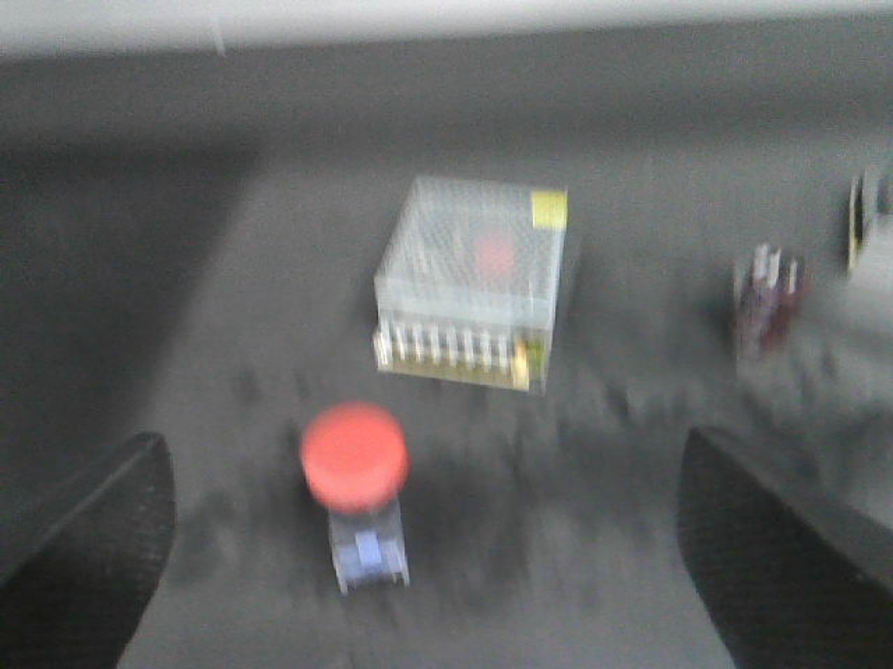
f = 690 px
Prompt: Camera distance of the red cap at pixel <355, 459>? No need to be exact.
Response: Approx. 26 centimetres.

Prompt: In the left-right direction, how far is the red cap at pixel <355, 459> from the fingers? No need to be exact.
Response: Left: 3 centimetres.

